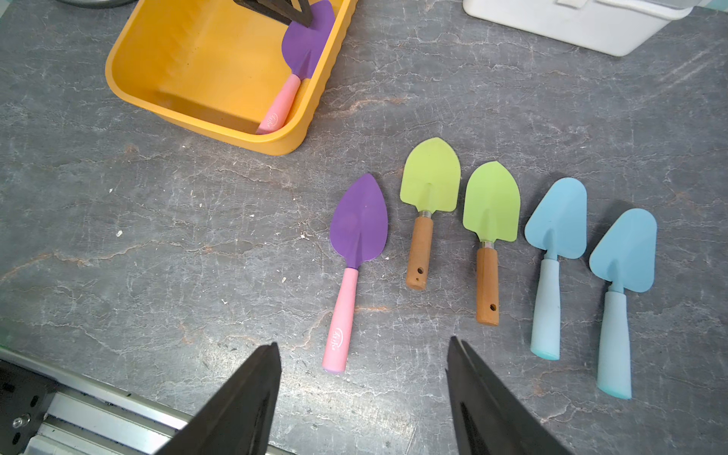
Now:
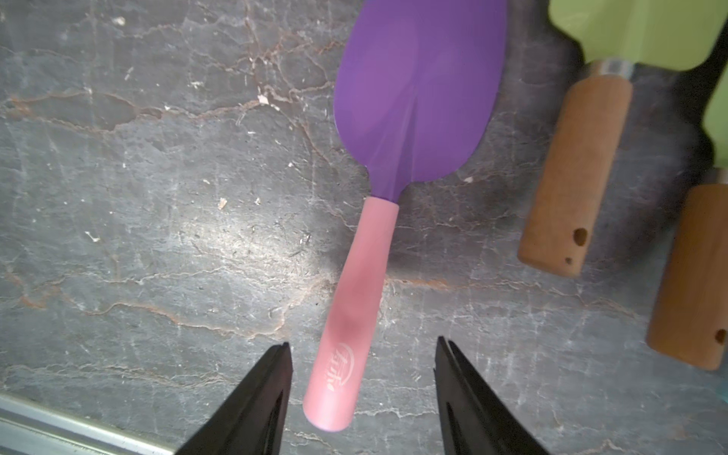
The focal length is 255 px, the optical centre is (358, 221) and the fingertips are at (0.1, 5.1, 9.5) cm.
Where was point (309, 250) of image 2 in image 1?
[321, 297]
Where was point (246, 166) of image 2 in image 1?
[295, 262]
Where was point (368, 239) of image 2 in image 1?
[346, 285]
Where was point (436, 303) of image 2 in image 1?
[383, 318]
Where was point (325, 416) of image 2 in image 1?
[332, 363]
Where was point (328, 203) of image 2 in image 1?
[329, 274]
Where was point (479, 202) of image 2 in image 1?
[393, 267]
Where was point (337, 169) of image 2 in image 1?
[332, 260]
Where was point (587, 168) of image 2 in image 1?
[419, 247]
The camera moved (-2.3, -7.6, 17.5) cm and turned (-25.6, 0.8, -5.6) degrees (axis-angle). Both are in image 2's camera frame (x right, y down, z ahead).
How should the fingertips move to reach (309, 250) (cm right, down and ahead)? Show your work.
In image 1: (321, 297)
Lens distortion: small, but non-square pixels can throw off triangulation
Estimated depth: about 14.2 cm
Right of the camera = (x - centre x) * depth / focal length = (309 - 358) * 14.2 / 255 = -2.7 cm
Down from the camera = (y - centre y) * depth / focal length = (250 - 221) * 14.2 / 255 = 1.6 cm
From the fingertips = (right, down, depth) - fingertips = (-2.7, 1.6, 14.2) - (0.1, 5.1, 9.5) = (-2.8, -3.5, 4.7) cm
Between the fingers? no
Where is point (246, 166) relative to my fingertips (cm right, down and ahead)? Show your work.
In image 1: (295, 262)
Lens distortion: small
Corrected for the turn = (295, 262) rotated by (25.6, -0.8, 5.6) degrees = (291, 139)
Shift in x = 291 - 246 = 45 px
Pixels from centre = 291 - 358 = -67 px
Depth = (focal length * move right - pixels from centre * move ahead) / shift = (255 * (-2.3) - (-67) * 17.5) / 45 = (-586.5 - (-1172.5)) / 45 = 586 / 45 = 13.0 cm
Right of the camera: about -5.7 cm
Down from the camera: about -2.6 cm
From the fingertips = (right, down, depth) - fingertips = (-5.7, -2.6, 13.0) - (0.1, 5.1, 9.5) = (-5.8, -7.7, 3.5) cm
Between the fingers? no
